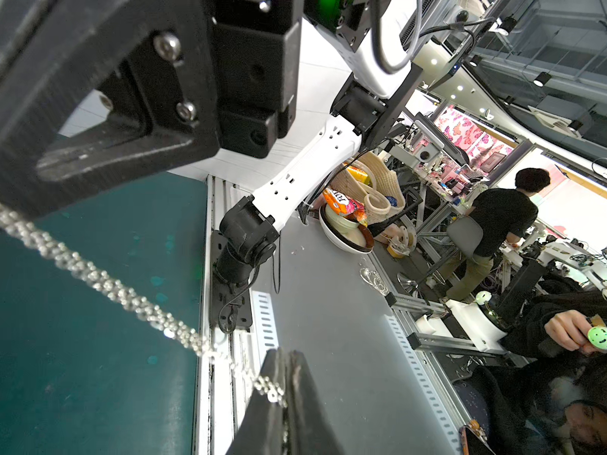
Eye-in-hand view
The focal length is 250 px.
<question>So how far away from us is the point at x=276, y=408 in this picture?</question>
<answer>About 7.0 cm.</answer>
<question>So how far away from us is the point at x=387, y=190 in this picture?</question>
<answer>About 77.4 cm.</answer>
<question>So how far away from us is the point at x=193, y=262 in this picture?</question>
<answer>About 44.4 cm.</answer>
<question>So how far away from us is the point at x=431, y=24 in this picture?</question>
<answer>About 54.9 cm.</answer>
